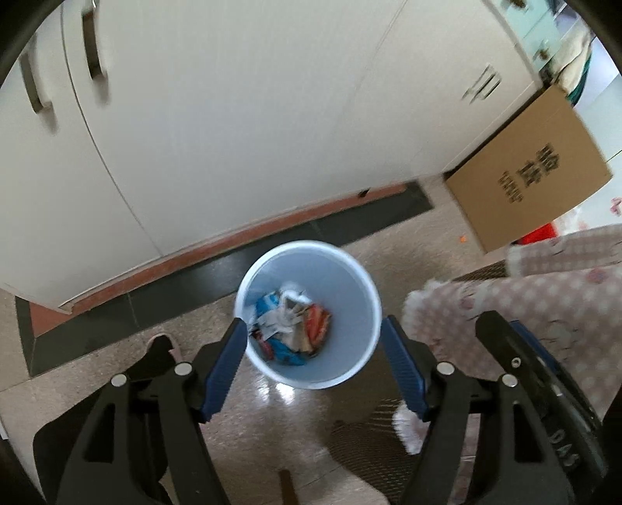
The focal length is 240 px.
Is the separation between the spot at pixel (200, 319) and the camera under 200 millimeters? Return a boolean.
false
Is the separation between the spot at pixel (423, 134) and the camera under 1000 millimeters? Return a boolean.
true
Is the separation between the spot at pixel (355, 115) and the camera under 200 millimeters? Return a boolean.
false
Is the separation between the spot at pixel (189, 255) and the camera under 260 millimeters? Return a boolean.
false
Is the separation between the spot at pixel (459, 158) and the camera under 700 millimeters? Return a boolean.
false
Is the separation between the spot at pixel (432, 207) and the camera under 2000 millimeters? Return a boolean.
true
